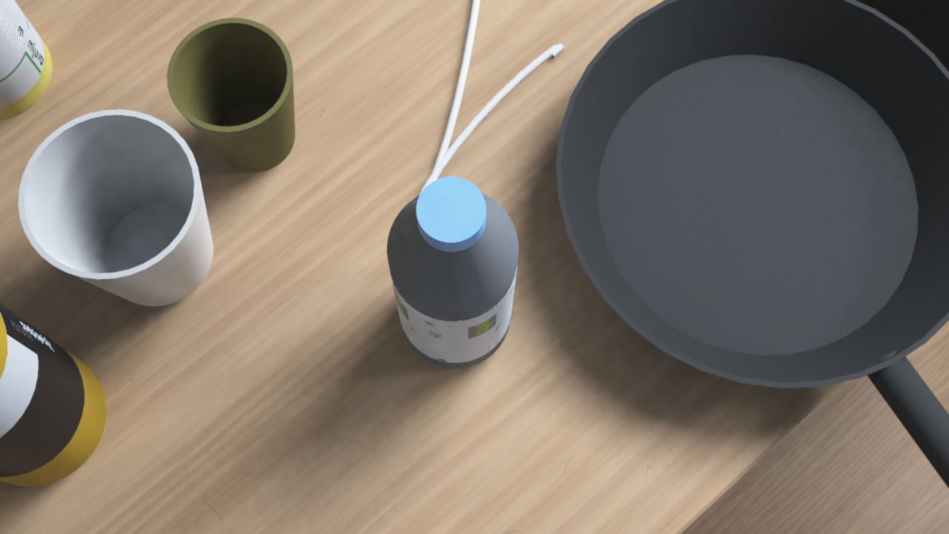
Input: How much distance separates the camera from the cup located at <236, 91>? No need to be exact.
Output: 0.71 m
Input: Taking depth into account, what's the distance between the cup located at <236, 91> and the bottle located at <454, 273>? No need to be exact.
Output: 0.23 m
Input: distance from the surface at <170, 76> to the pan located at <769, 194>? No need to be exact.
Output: 0.34 m
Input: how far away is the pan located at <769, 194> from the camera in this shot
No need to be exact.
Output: 0.70 m
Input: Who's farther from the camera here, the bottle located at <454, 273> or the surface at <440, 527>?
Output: The surface at <440, 527>
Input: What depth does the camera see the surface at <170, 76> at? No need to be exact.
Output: 0.64 m
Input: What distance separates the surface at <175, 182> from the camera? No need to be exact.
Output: 0.67 m
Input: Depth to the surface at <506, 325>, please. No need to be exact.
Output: 0.65 m
